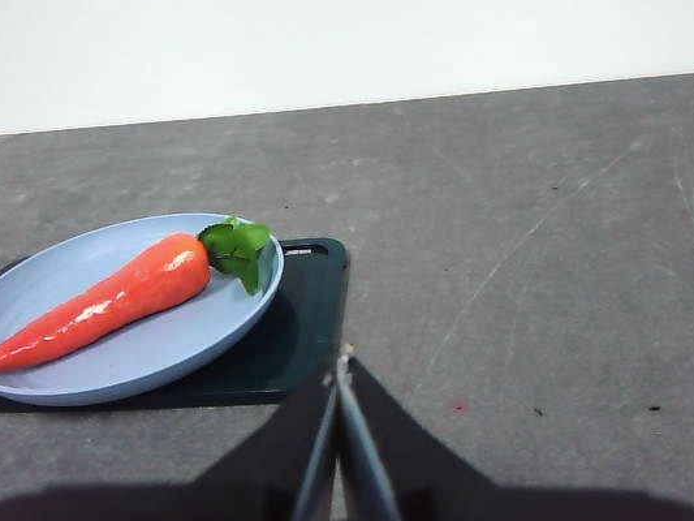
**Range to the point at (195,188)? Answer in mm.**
577 millimetres.

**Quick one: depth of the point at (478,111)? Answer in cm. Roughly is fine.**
68 centimetres.

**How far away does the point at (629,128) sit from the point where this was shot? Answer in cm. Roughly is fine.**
59 centimetres.

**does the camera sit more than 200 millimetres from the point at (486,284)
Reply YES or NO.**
YES.

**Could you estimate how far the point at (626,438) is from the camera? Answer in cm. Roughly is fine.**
27 centimetres.

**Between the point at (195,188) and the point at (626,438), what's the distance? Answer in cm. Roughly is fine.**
44 centimetres.

